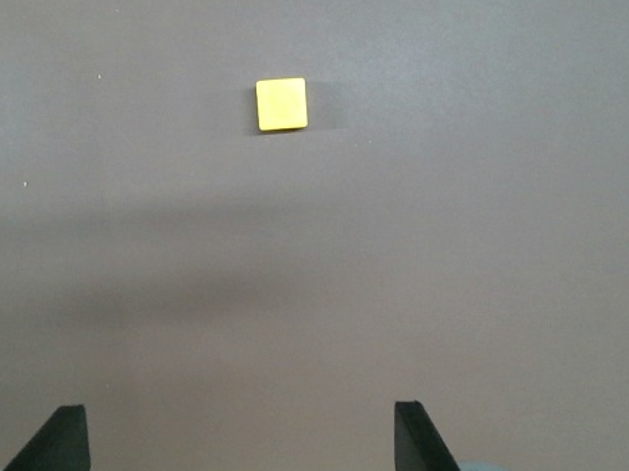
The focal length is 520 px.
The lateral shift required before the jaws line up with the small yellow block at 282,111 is 2.2 cm right.
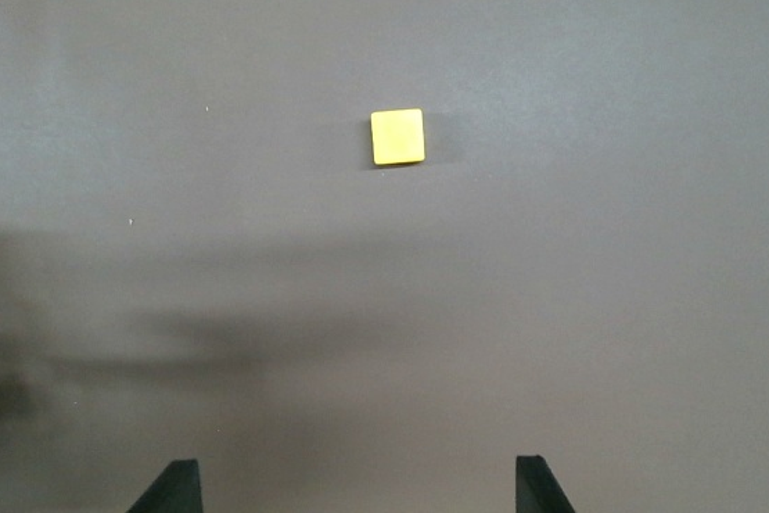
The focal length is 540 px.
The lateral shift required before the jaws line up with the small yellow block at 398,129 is 1.8 cm right.
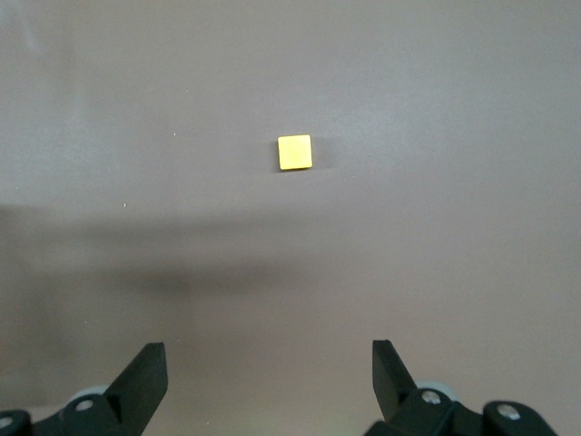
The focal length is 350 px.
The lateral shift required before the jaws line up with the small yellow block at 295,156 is 1.9 cm right.
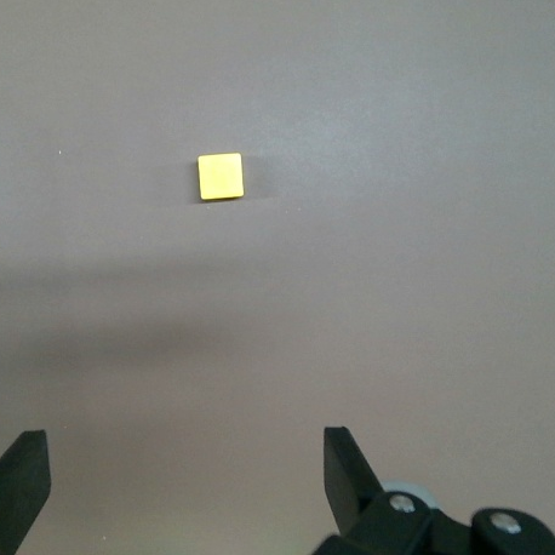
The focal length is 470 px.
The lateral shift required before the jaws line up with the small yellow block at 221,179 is 1.9 cm right.
